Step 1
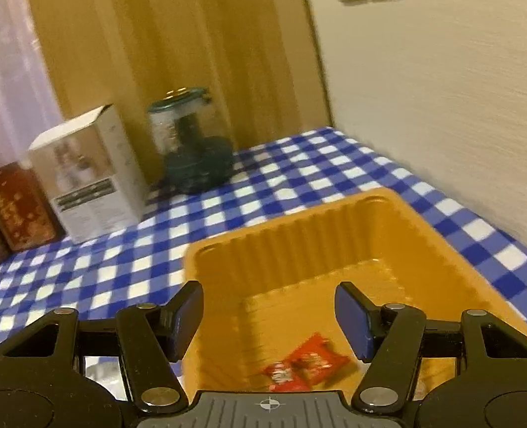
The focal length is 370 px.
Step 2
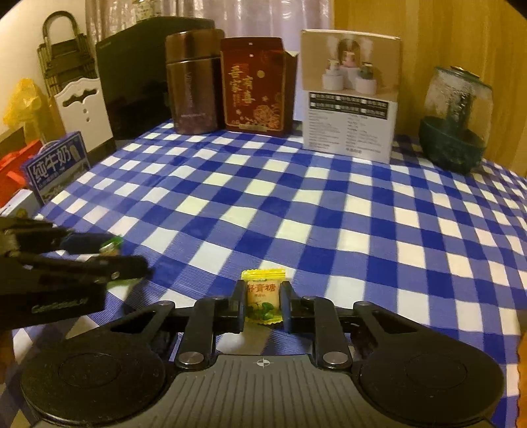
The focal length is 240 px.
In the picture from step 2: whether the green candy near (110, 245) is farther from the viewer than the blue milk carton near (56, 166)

no

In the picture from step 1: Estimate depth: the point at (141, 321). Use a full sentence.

The point at (141, 321) lies at roughly 87 mm from the camera.

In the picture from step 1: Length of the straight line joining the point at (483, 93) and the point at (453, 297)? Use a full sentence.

The straight-line distance between the point at (483, 93) and the point at (453, 297) is 211 mm.

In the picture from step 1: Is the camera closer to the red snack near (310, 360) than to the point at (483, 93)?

yes

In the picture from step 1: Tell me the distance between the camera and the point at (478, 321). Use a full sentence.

Along the camera's viewing axis, the point at (478, 321) is 80 mm out.

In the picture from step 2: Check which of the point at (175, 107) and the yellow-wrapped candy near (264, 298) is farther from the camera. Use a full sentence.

Of the point at (175, 107) and the yellow-wrapped candy near (264, 298), the more remote from the camera is the point at (175, 107).

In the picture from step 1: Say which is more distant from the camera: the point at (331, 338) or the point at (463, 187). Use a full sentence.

Of the point at (331, 338) and the point at (463, 187), the one farther from the camera is the point at (463, 187).

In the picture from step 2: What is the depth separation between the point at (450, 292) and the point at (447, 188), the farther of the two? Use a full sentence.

The distance from the camera to the point at (447, 188) minus the distance to the point at (450, 292) comes out to 114 mm.

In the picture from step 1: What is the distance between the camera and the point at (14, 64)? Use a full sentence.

The distance from the camera to the point at (14, 64) is 1210 mm.

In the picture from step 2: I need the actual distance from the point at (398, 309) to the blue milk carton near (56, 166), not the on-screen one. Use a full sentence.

From the point at (398, 309) to the blue milk carton near (56, 166) it is 861 mm.

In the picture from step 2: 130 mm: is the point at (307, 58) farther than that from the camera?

yes

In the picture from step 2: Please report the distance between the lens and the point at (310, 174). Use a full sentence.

From the lens, the point at (310, 174) is about 292 mm away.

